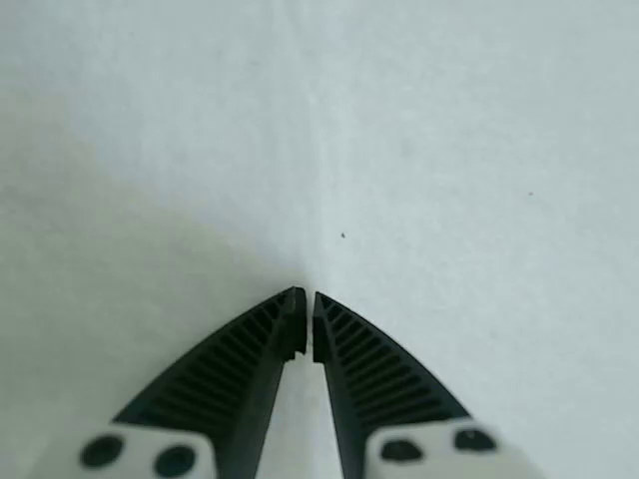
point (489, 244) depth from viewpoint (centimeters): 13
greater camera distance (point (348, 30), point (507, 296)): point (507, 296)
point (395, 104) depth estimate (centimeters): 12
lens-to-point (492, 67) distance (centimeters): 13
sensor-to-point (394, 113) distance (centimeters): 12
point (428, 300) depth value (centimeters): 14
